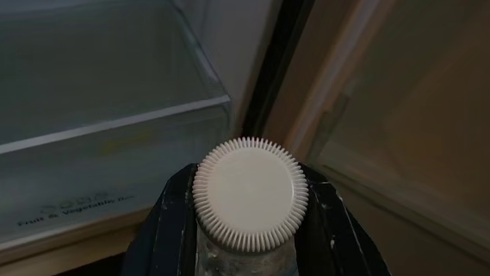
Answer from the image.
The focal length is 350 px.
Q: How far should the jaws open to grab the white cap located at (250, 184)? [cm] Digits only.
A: 2.7
